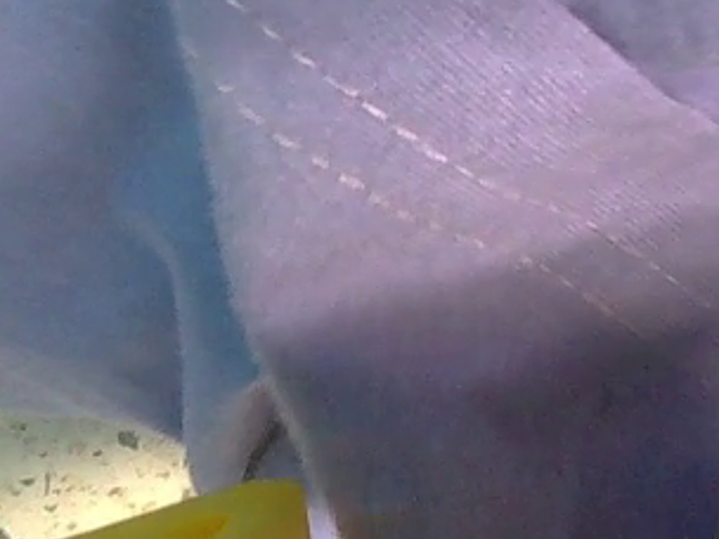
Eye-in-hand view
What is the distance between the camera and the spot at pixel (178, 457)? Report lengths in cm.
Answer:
The depth is 18.8 centimetres.
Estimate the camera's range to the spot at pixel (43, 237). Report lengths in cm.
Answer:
13.0 centimetres, roughly.
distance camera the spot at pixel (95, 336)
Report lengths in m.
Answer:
Roughly 0.138 metres.
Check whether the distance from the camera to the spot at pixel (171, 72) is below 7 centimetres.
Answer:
Nope.
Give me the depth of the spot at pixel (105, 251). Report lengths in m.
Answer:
Estimated at 0.131 metres.
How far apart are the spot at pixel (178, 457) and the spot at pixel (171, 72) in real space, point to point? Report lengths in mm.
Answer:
Straight line: 94 millimetres.
